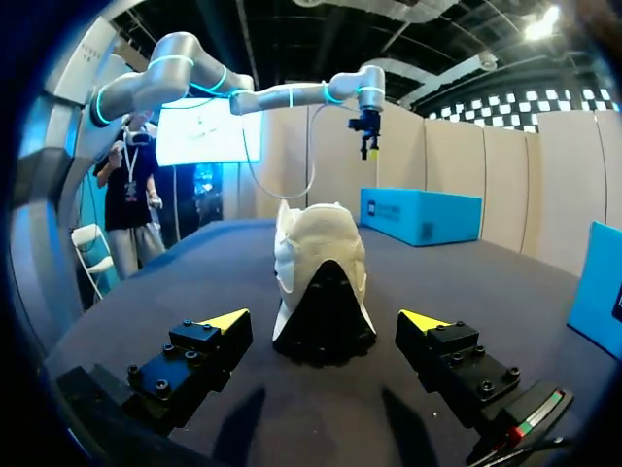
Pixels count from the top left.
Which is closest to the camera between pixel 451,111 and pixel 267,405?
pixel 267,405

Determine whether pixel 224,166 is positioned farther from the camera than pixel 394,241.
yes

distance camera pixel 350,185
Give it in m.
The camera is 1.93 metres from pixel 350,185.

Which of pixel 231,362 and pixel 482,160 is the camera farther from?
Pixel 482,160 is further.

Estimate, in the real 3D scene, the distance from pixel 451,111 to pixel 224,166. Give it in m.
Roughly 5.91 metres.

